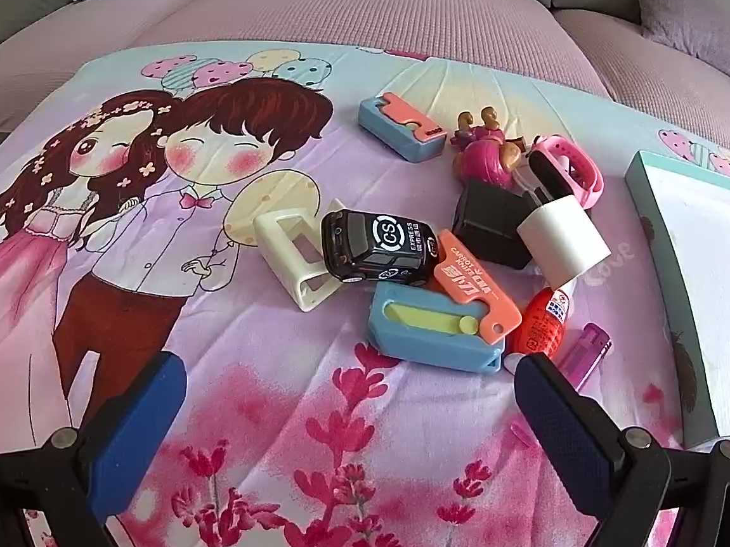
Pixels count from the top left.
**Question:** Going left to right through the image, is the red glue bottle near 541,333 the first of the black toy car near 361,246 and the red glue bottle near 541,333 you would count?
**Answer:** no

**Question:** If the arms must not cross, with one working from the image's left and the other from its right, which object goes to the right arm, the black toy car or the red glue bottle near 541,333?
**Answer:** the red glue bottle

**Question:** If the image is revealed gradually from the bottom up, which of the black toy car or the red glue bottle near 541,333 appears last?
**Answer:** the black toy car

